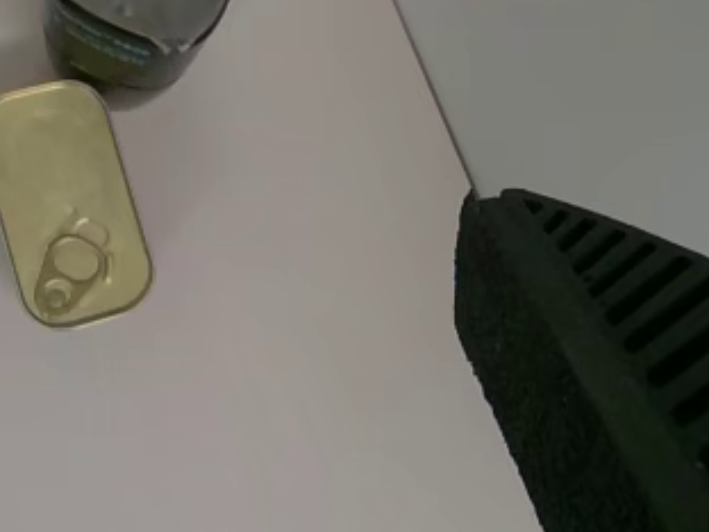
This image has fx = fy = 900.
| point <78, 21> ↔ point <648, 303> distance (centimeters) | 26 |
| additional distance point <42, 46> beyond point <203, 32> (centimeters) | 9 |
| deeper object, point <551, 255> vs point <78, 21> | point <78, 21> |
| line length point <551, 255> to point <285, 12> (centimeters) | 37 |
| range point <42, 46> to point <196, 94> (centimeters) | 8 |
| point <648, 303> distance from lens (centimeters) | 9 |
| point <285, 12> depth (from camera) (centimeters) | 45 |
